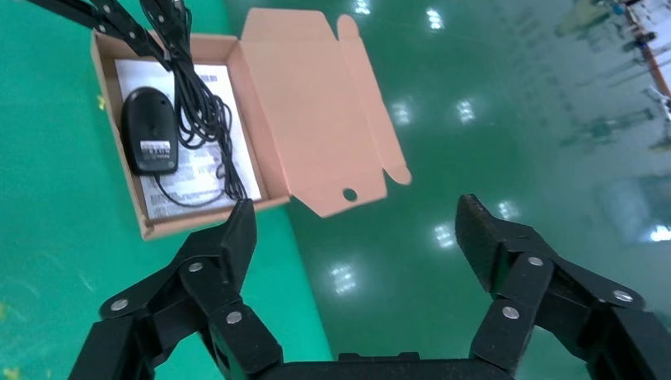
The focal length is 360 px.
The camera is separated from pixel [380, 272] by 0.603 m.
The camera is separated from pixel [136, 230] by 0.415 m.
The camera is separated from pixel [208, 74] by 0.513 m.
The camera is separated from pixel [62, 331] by 0.348 m.
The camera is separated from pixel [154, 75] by 0.471 m.
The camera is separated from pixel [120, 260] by 0.396 m.
